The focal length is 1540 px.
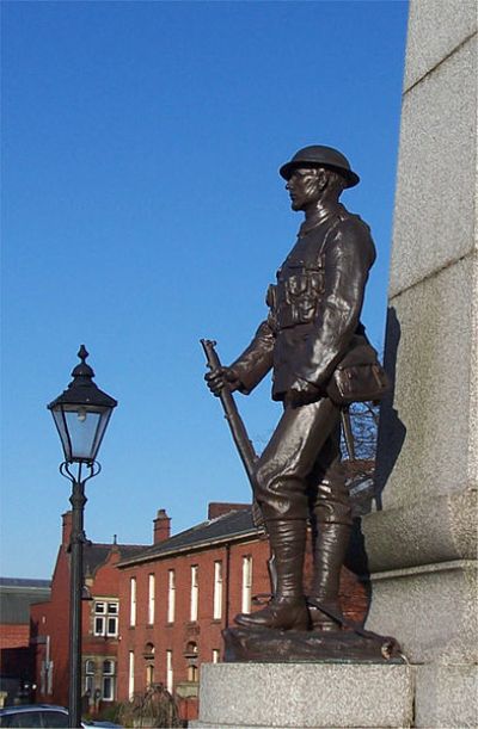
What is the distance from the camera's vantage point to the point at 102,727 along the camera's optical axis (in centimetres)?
2312

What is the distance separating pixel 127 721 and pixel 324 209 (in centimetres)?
3672

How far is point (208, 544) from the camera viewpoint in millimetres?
52188

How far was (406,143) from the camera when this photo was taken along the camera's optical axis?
815cm

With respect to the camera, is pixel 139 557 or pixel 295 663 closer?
pixel 295 663

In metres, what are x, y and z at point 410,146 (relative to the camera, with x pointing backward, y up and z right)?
(-8.10, 1.15, 0.90)

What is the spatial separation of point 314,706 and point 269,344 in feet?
6.66

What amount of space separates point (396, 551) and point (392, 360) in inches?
46.0

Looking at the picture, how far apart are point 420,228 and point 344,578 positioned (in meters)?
17.7

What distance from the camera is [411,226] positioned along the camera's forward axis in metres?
7.95

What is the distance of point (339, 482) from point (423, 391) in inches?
23.8

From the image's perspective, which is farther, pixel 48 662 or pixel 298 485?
pixel 48 662

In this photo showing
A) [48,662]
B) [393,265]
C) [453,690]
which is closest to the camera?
[453,690]

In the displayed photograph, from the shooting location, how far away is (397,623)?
7.20m

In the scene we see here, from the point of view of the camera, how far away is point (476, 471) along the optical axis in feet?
22.2

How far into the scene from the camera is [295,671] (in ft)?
21.3

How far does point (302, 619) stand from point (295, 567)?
238 mm

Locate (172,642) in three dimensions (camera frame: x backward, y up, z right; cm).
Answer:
(-5600, -1012, -241)

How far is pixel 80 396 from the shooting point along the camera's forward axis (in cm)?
1148

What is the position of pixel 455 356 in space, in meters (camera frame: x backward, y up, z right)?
(-7.12, 0.04, 1.00)

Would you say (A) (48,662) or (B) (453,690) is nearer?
(B) (453,690)

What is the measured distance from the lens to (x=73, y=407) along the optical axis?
1150 cm

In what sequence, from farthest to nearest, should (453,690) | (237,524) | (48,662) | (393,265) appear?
1. (48,662)
2. (237,524)
3. (393,265)
4. (453,690)
